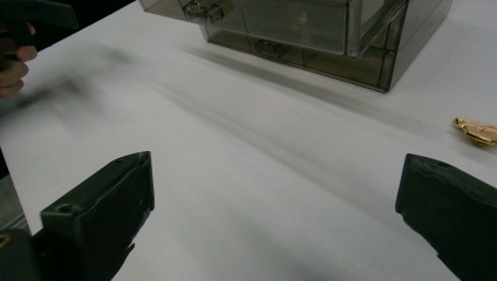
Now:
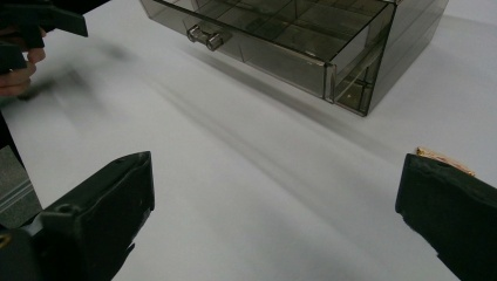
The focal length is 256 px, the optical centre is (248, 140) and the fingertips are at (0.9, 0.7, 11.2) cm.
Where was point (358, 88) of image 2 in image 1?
[375, 63]
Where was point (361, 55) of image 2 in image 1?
[381, 11]
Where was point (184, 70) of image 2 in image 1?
[185, 68]
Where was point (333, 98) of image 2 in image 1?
[357, 52]
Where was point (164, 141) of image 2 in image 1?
[165, 139]
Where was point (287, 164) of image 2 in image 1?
[303, 149]
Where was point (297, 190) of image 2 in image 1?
[317, 175]
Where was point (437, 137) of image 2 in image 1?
[476, 106]
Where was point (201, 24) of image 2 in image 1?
[198, 0]
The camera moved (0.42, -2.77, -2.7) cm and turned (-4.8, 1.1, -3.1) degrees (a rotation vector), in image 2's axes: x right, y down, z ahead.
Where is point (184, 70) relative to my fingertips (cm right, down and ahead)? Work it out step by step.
In image 1: (185, 68)
Lens distortion: small
Without the rotation = (185, 68) rotated by (4.8, -1.1, 3.1) degrees = (183, 40)
Parallax in y = 40 - 70 = -30 px
Pixels from centre = 40 - 140 = -100 px
Depth = (focal length · move down - pixels from centre · move ahead) / parallax = (256 · (-2.77) - (-100) · (-2.7)) / (-30) = (-709.12 - 270) / (-30) = -979.12 / (-30) = 32.6 cm
Right of the camera = (x - centre x) · depth / focal length = (184 - 248) · 32.6 / 256 = -8.2 cm
Down from the camera = (y - centre y) · depth / focal length = (70 - 140) · 32.6 / 256 = -8.9 cm
Offset = (right, down, depth) - fingertips = (-8.2, -8.9, 32.6) - (0.9, 0.7, 11.2) = (-9.1, -9.6, 21.4) cm
Between the fingers? no
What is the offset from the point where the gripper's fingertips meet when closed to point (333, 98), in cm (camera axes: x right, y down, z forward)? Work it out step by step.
In image 1: (357, 52)
Lens distortion: small
Without the rotation = (357, 52) rotated by (4.8, -1.1, 3.1) degrees = (360, 34)
Parallax in y = 34 - 98 = -64 px
Pixels from centre = 34 - 140 = -106 px
Depth = (focal length · move down - pixels from centre · move ahead) / parallax = (256 · (-2.77) - (-106) · (-2.7)) / (-64) = (-709.12 - 286.2) / (-64) = -995.32 / (-64) = 15.6 cm
Right of the camera = (x - centre x) · depth / focal length = (333 - 248) · 15.6 / 256 = 5.2 cm
Down from the camera = (y - centre y) · depth / focal length = (98 - 140) · 15.6 / 256 = -2.6 cm
Offset = (right, down, depth) - fingertips = (5.2, -2.6, 15.6) - (0.9, 0.7, 11.2) = (4.3, -3.3, 4.4) cm
Between the fingers? no
